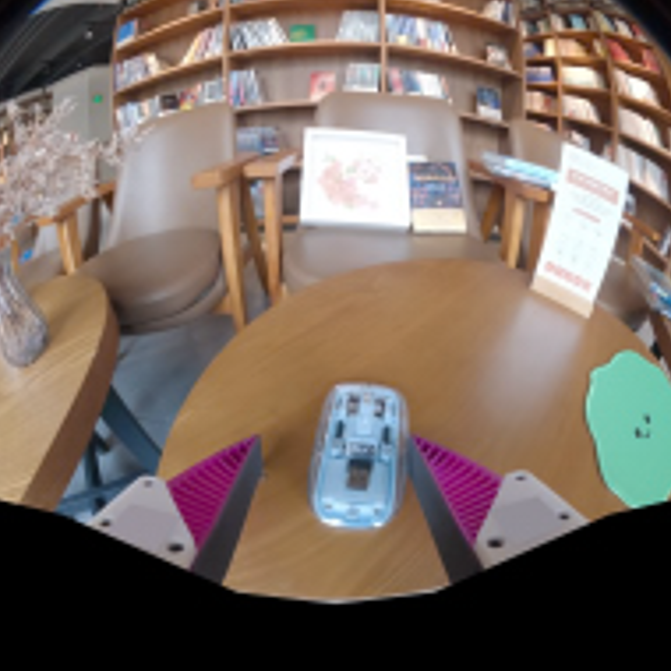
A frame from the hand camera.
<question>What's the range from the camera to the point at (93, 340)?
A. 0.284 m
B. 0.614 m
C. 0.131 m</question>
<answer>A. 0.284 m</answer>
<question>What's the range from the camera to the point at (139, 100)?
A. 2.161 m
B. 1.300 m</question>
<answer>B. 1.300 m</answer>
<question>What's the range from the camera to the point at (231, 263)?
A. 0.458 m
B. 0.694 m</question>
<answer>B. 0.694 m</answer>
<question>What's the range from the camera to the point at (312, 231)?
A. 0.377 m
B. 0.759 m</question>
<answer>B. 0.759 m</answer>
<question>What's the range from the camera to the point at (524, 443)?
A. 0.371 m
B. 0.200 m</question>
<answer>B. 0.200 m</answer>
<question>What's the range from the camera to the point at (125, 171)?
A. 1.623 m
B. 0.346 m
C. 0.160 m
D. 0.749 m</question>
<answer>D. 0.749 m</answer>
